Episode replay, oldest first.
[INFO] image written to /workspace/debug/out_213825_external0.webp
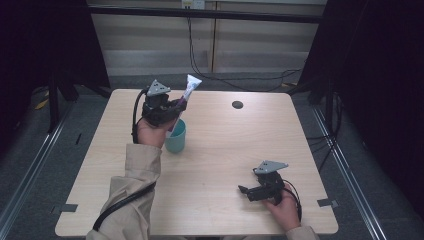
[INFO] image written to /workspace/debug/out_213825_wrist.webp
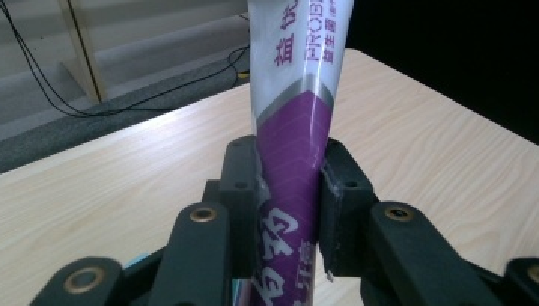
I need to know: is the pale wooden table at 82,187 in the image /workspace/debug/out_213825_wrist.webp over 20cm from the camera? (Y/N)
Y
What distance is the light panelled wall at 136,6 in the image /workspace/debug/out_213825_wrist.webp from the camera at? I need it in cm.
132.5cm
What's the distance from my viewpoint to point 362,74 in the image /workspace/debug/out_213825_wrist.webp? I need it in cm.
55.3cm
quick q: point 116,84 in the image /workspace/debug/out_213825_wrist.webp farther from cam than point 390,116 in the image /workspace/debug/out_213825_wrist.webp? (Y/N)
Y
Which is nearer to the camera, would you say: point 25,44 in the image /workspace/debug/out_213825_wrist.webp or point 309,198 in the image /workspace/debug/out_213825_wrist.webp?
Point 309,198 in the image /workspace/debug/out_213825_wrist.webp
